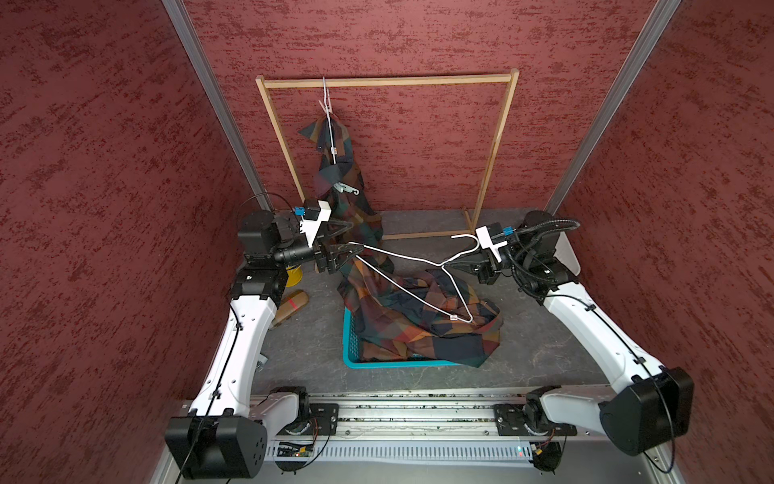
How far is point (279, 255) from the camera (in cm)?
57.3
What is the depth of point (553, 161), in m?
1.076
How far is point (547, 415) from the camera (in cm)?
63.5
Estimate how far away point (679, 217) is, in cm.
69.4
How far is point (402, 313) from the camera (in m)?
0.825
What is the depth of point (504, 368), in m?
0.841
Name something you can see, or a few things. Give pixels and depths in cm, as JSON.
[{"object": "mint green clothespin", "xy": [340, 187], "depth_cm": 70.1}, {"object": "teal plastic basket", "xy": [352, 345], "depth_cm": 80.9}]
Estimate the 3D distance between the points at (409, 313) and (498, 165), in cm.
64.7
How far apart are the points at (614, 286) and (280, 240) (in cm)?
96.6
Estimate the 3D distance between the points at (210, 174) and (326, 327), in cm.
58.6
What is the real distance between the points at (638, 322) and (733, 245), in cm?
31.4
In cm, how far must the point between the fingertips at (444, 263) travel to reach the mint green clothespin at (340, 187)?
30.5
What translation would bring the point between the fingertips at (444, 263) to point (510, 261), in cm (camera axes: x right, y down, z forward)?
13.5, -0.5, -1.7
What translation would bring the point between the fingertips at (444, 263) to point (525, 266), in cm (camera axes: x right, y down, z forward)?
15.5, 0.2, -3.9
